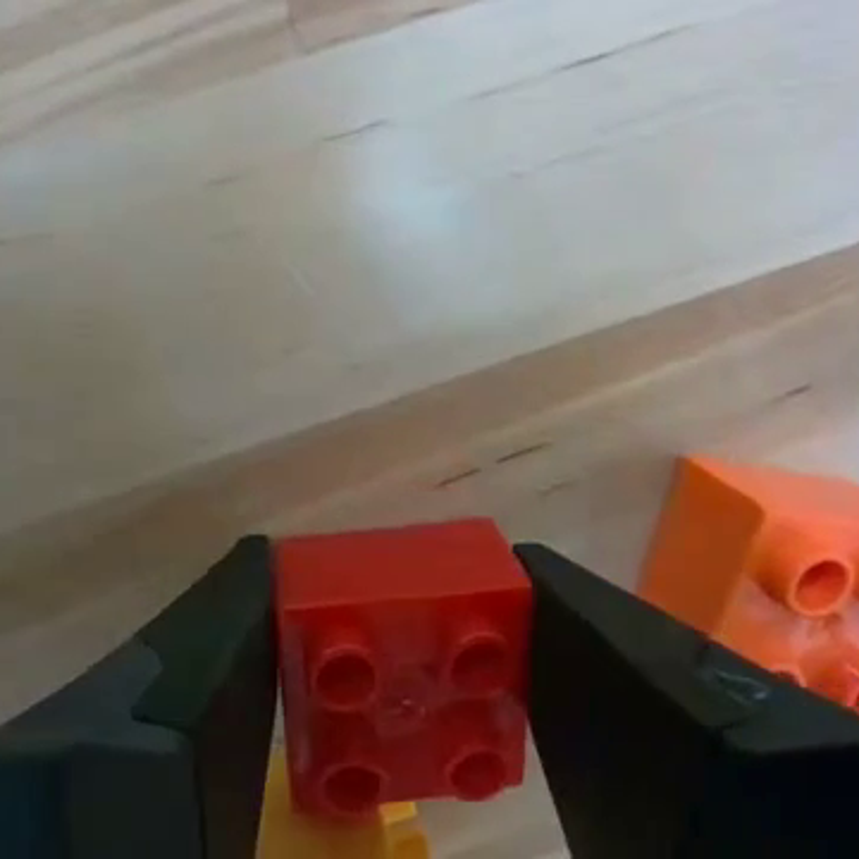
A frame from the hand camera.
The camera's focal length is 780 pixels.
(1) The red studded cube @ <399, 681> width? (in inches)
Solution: 1.1 inches.
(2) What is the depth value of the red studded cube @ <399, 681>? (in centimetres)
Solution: 8.9 centimetres.
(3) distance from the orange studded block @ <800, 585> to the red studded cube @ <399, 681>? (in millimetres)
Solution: 57 millimetres.
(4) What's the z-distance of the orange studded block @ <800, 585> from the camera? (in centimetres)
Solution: 10.2 centimetres.
